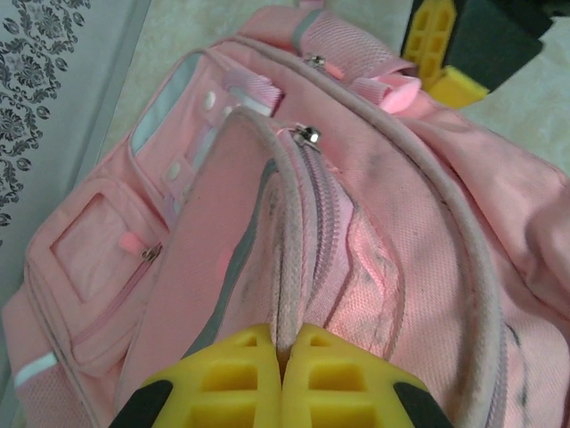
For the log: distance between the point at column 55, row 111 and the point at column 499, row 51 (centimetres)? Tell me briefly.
Close to 41.6 cm.
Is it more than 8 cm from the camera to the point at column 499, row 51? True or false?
True.
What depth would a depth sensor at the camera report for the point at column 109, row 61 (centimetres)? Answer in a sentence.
I'd estimate 43.3 cm.
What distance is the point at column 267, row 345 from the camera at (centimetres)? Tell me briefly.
Estimated at 7.8 cm.
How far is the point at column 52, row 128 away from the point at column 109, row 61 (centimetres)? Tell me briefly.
Around 11.5 cm, point to point.
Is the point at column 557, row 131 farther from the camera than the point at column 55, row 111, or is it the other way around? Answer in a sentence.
The point at column 55, row 111, it's more distant.
